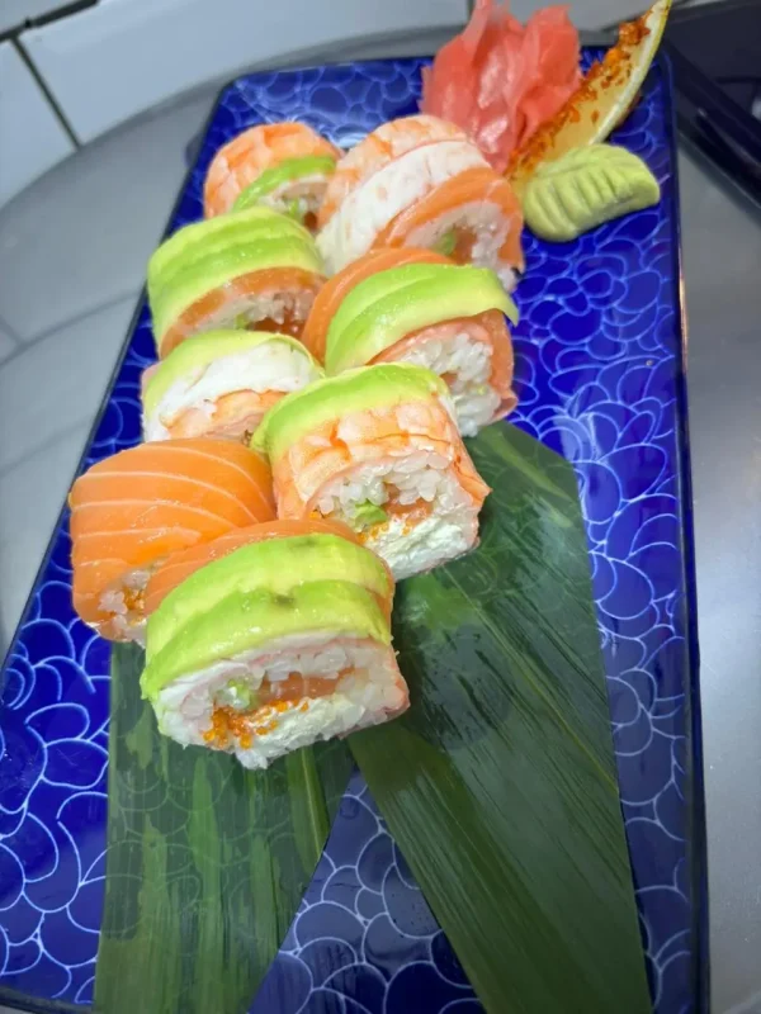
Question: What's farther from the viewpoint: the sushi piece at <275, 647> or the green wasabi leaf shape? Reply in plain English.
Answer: It would be the green wasabi leaf shape.

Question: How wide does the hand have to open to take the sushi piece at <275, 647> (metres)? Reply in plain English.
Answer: Roughly 0.050 meters.

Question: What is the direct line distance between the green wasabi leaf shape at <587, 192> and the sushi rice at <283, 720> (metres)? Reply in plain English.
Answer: Around 0.156 meters, point to point.

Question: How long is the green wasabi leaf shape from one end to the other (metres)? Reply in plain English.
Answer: About 0.034 meters.

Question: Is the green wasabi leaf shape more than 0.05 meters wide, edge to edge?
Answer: no

